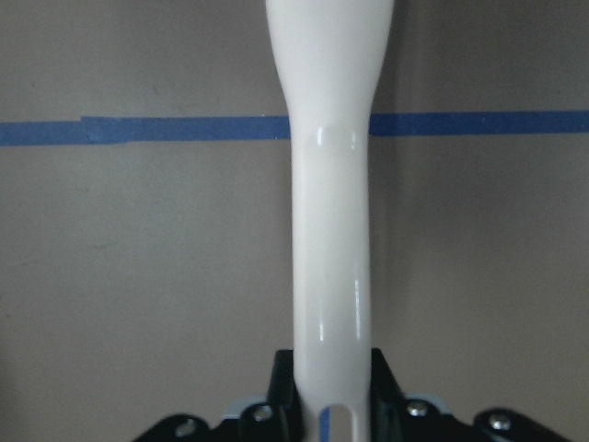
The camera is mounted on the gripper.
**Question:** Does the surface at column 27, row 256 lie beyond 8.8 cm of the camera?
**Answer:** yes

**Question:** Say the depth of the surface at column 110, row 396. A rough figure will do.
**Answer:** 22 cm

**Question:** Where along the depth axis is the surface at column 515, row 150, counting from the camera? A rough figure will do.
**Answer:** 19 cm

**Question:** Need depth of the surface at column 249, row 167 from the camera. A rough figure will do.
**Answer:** 19 cm

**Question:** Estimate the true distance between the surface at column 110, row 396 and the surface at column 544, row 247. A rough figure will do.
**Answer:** 23 cm

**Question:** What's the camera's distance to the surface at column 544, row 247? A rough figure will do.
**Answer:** 21 cm

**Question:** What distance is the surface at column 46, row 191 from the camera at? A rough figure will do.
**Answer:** 19 cm

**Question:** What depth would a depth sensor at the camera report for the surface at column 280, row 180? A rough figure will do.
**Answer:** 19 cm

